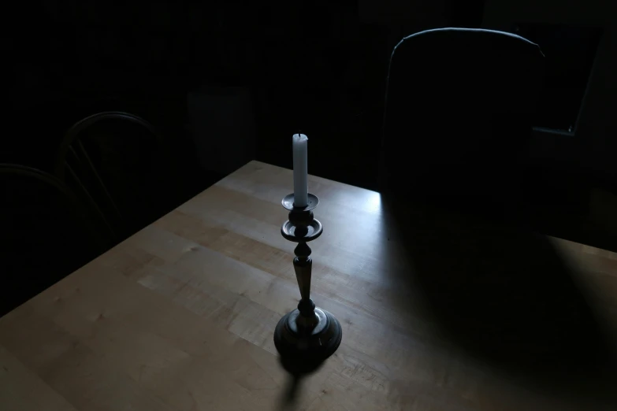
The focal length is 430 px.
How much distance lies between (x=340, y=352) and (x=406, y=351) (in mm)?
108

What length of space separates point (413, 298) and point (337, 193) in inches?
16.3

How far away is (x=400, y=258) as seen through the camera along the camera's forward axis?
91 centimetres

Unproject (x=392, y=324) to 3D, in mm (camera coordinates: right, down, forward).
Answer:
(149, 211, 755)

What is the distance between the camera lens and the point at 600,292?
31.7 inches

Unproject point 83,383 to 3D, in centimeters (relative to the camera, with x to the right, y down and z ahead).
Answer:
(-35, 27, 66)

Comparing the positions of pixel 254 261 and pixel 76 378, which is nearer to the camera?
pixel 76 378

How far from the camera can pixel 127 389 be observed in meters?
0.65

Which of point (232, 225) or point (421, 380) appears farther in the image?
point (232, 225)

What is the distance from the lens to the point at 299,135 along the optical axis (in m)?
0.59

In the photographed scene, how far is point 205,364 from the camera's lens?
69 cm

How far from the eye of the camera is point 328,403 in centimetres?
63

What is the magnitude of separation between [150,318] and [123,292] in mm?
97

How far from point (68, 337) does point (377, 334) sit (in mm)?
527

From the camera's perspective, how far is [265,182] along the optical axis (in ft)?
3.94

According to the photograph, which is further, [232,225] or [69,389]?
[232,225]

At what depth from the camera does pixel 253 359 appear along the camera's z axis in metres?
0.69

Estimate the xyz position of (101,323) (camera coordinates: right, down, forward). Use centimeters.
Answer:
(-37, 21, 75)

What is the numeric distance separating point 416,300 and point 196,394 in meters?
0.42

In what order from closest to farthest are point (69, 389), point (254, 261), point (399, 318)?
point (69, 389), point (399, 318), point (254, 261)

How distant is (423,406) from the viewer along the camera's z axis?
62 cm

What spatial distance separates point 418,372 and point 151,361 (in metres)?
0.43

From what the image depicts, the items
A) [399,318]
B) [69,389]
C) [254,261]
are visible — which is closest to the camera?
[69,389]
